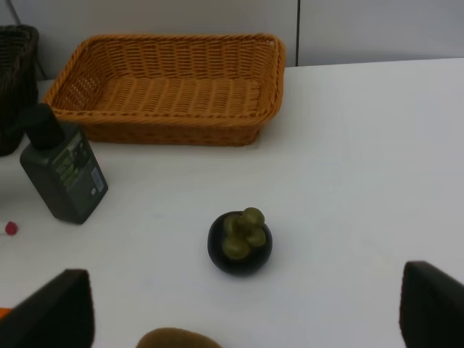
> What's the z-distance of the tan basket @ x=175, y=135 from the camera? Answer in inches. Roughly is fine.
about 22 inches
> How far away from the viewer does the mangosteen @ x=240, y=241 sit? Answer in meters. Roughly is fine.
about 0.40 meters
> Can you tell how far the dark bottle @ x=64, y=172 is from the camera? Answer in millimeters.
about 445 millimeters
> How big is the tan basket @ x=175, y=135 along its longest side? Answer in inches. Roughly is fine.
about 13 inches
